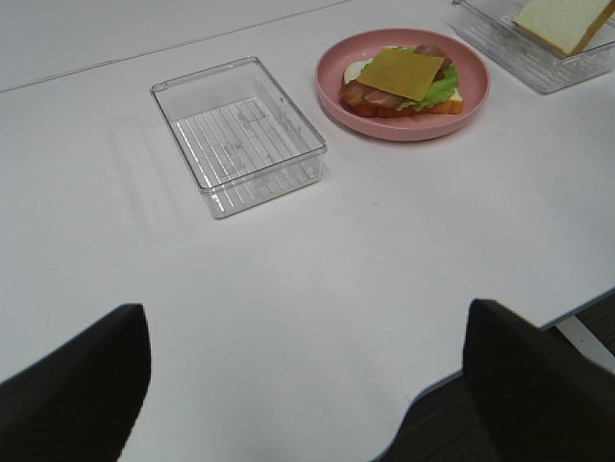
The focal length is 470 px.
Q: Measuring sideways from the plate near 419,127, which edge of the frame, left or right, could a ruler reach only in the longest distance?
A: left
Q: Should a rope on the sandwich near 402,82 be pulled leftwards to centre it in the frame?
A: yes
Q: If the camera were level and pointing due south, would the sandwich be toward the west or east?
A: west
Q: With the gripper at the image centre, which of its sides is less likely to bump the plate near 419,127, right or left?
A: left
